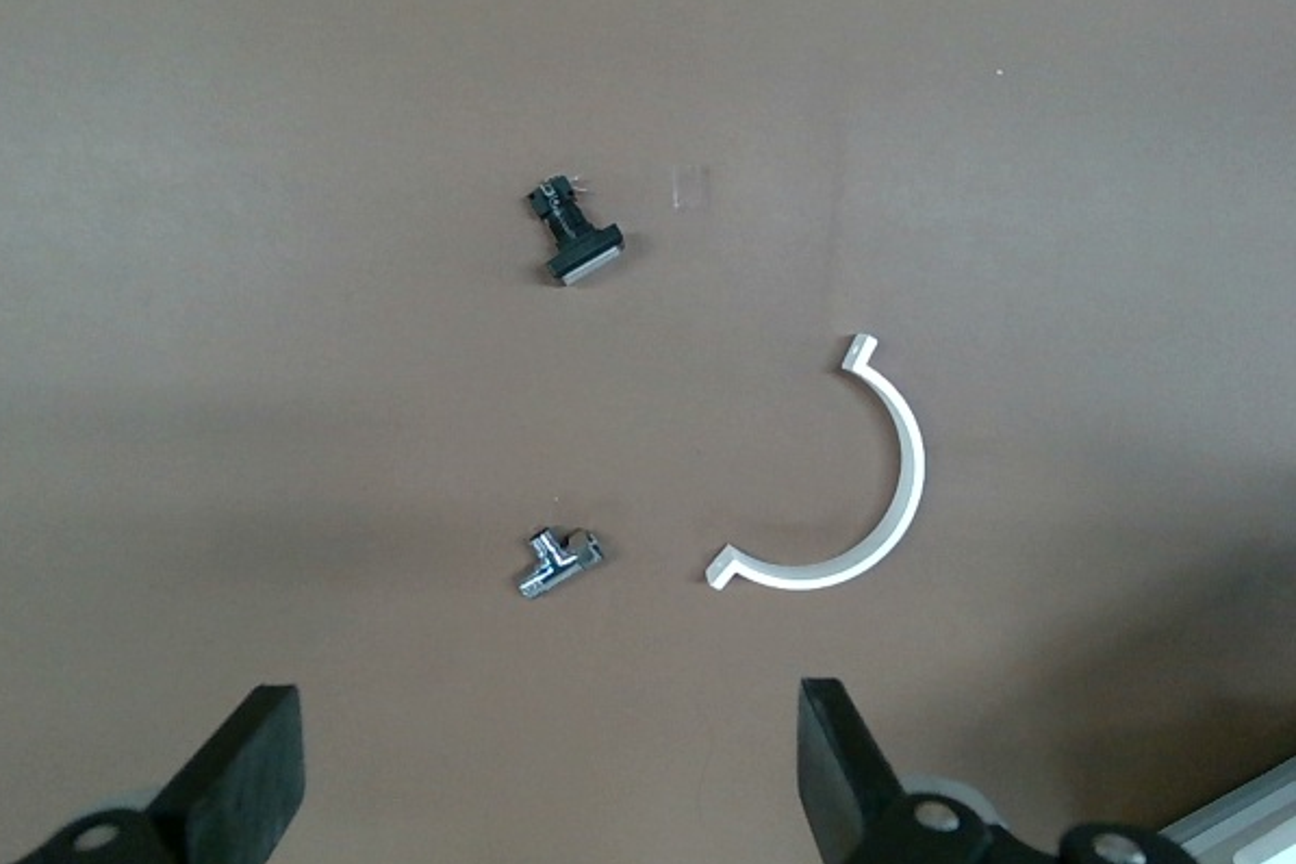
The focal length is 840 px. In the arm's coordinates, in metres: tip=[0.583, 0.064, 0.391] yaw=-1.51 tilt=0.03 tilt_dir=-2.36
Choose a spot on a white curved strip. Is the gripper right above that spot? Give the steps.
White curved strip: pixel (734, 563)
Spot straight below the gripper: (580, 409)
Offset right in the image ≈ 0.101 m
Offset up in the image ≈ -0.102 m
Image right, in the arm's axes = (cos(yaw), sin(yaw)) = (cos(-1.51), sin(-1.51)) = (0.061, -0.998)
Image up, in the arm's axes = (-sin(yaw), cos(yaw)) = (0.998, 0.061)
Move = offset right × image right + offset up × image up = 0.101 × (0.061, -0.998) + (-0.102) × (0.998, 0.061) = (-0.096, -0.107) m
New position = tip + move = (0.583, 0.064) + (-0.096, -0.107) = (0.487, -0.043) m
Distance to move = √((-0.096)² + (-0.107)²) = 0.144 m
Lined up (within 0.02 m)? 0.144 ≥ 0.02, so no
